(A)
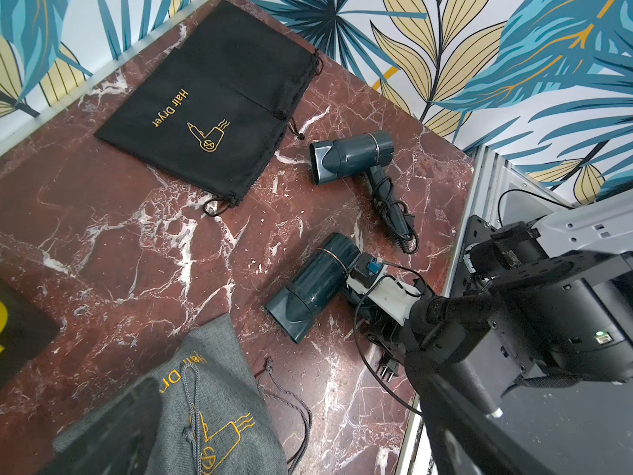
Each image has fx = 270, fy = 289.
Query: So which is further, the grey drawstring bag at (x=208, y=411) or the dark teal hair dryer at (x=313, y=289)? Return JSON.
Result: {"answer": "dark teal hair dryer"}
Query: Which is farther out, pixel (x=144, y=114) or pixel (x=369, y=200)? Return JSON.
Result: {"answer": "pixel (x=369, y=200)"}
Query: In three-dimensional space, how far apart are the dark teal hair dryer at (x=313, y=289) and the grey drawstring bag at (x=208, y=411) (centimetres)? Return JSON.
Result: {"answer_cm": 18.3}
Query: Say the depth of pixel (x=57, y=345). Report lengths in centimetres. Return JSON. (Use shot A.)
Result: {"answer_cm": 29.8}
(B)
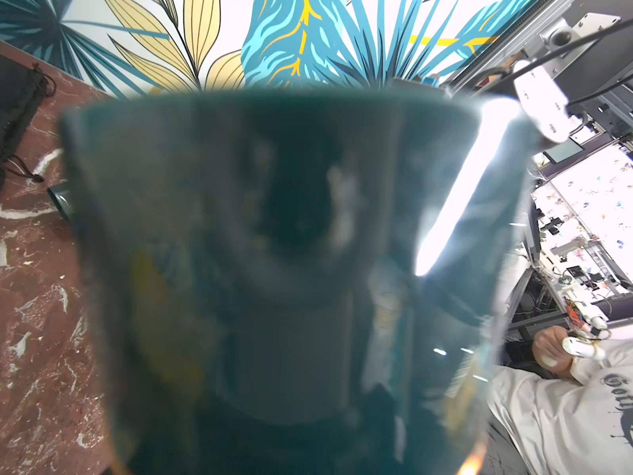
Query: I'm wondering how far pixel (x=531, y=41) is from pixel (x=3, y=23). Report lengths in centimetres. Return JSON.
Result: {"answer_cm": 103.5}
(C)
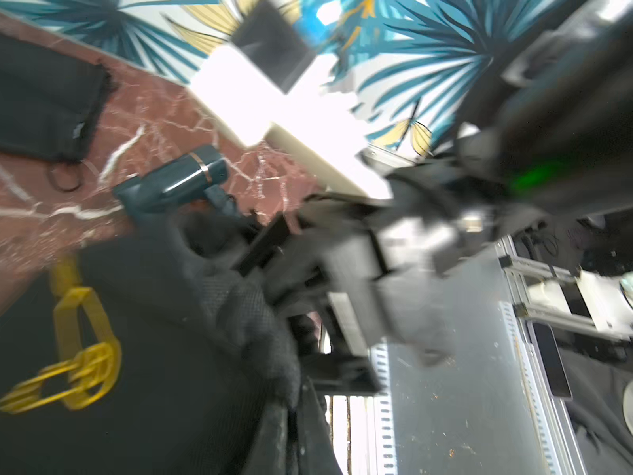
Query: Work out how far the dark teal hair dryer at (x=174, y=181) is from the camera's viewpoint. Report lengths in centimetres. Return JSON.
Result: {"answer_cm": 36.7}
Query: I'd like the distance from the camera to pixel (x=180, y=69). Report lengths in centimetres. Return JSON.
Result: {"answer_cm": 55.0}
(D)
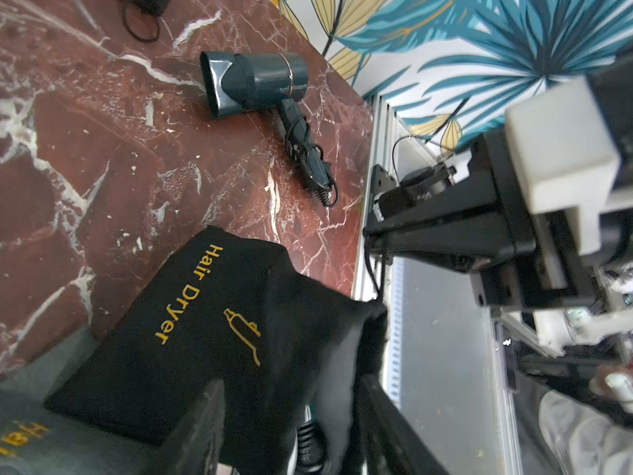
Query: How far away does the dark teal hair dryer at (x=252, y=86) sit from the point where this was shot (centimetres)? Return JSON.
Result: {"answer_cm": 33.6}
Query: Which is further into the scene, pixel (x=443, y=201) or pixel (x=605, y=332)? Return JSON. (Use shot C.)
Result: {"answer": "pixel (x=605, y=332)"}
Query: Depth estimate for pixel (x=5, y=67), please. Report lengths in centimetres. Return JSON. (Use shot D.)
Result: {"answer_cm": 21.3}
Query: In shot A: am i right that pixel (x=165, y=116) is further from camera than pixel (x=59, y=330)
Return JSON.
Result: {"answer": true}
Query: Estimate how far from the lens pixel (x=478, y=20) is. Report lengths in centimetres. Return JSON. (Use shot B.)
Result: {"answer_cm": 56.7}
